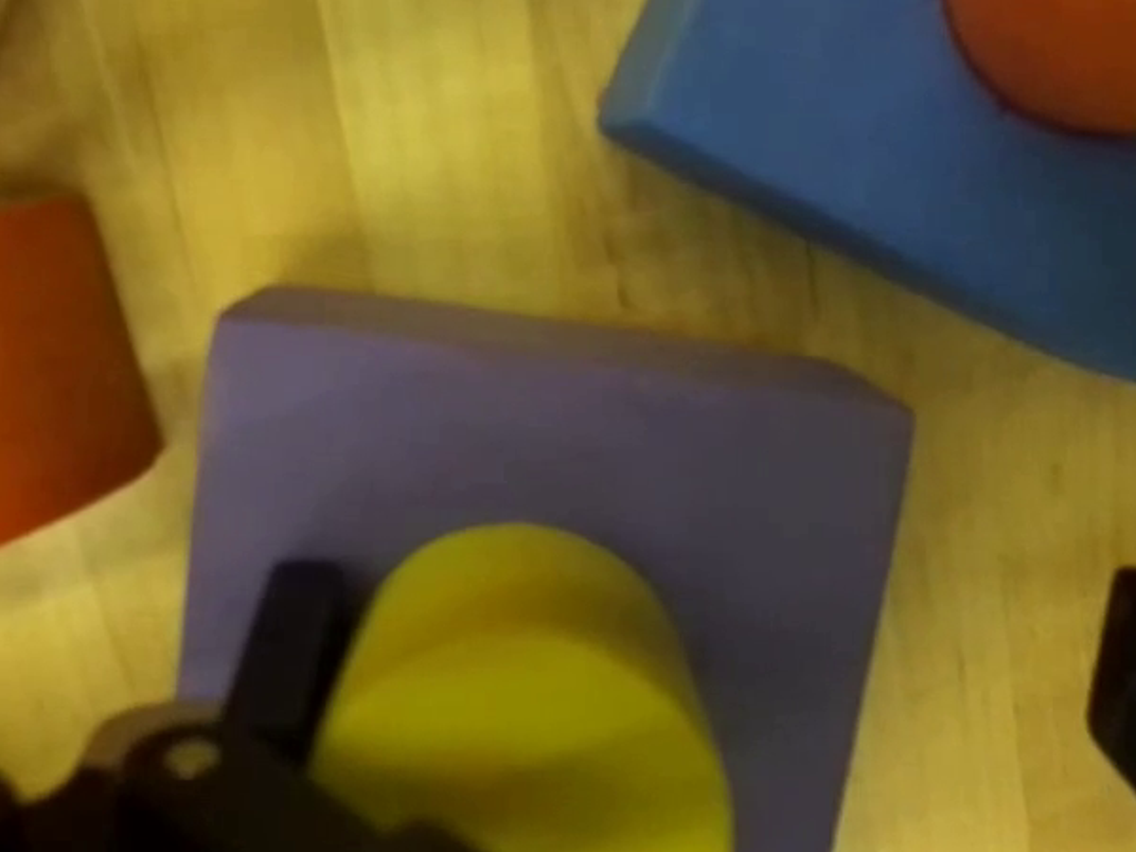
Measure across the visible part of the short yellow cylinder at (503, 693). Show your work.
True size ≈ 3.8 cm
Opposite edges: (364, 626), (728, 804)
Apparent size = sqrt((728 - 364)^2 + (804 - 626)^2) = 405 px
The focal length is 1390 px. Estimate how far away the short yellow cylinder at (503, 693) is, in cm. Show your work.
Distance from the camera = focal length * true size / apparent size = 1390 * 3.8 / 405 = 13.0 cm
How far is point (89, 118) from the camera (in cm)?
17.9
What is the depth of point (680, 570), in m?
0.155
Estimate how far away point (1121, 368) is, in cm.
15.9
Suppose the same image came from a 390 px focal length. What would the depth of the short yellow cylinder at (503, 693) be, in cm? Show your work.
Distance from the camera = focal length * true size / apparent size = 390 * 3.8 / 405 = 3.7 cm
